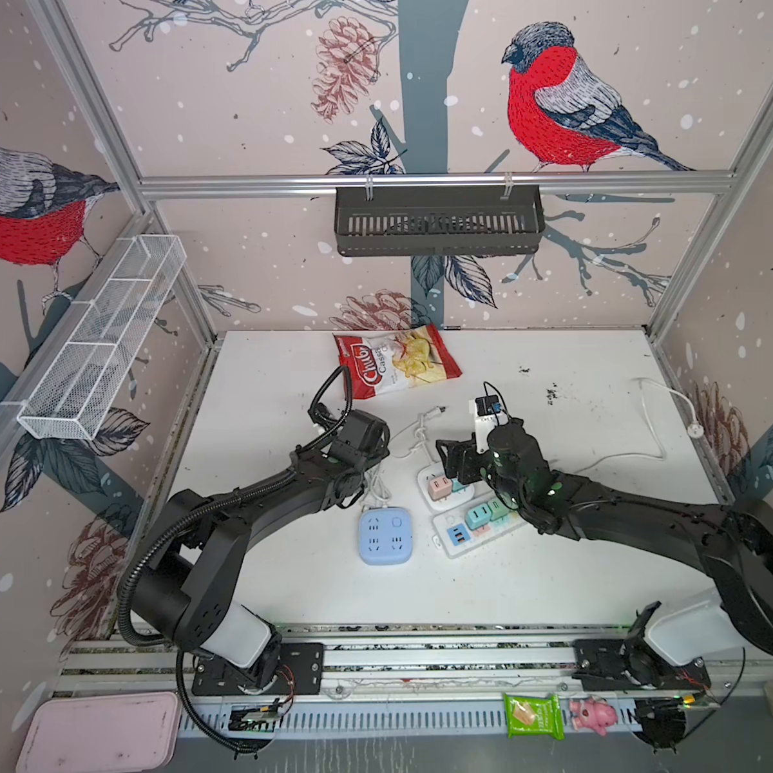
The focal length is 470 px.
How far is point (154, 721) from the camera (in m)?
0.69
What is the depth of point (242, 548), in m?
0.46
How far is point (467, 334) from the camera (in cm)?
123.3
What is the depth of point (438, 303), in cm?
121.8
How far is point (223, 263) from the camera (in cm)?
112.2
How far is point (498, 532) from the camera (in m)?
0.87
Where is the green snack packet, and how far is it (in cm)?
(524, 716), 69.5 cm
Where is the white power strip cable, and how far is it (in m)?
(695, 430), 1.017 m
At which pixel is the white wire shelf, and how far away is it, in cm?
(142, 274), 92.0 cm
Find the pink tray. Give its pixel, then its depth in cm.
(139, 723), 68.8 cm
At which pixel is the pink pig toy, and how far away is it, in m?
(600, 714), 0.685 m
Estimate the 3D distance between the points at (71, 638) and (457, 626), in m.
0.64
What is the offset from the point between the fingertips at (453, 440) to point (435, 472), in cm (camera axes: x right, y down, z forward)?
-2.9, 7.5, 7.7
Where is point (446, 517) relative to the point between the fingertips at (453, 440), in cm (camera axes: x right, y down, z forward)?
-1.2, 14.7, 1.7
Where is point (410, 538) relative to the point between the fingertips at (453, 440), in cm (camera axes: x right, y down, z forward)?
-8.0, 18.1, 0.3
